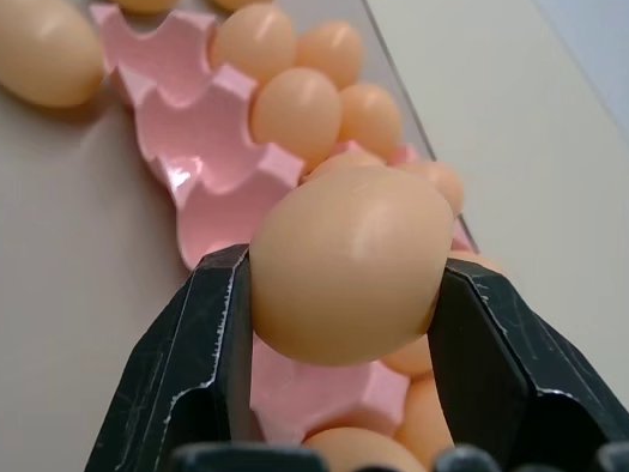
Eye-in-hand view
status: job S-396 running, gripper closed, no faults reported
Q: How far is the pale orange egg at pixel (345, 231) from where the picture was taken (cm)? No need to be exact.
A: 9 centimetres
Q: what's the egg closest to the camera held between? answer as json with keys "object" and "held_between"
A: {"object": "egg", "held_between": "gripper fingers"}
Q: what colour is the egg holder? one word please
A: pink
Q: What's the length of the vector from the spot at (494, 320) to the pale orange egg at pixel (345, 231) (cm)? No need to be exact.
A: 3 centimetres
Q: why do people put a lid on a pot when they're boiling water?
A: it traps the heat so the water boils faster.
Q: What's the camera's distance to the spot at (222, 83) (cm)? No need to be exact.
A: 20 centimetres
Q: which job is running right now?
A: job S-396
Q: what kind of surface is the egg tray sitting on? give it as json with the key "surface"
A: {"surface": "plain, light greyish flat surface"}
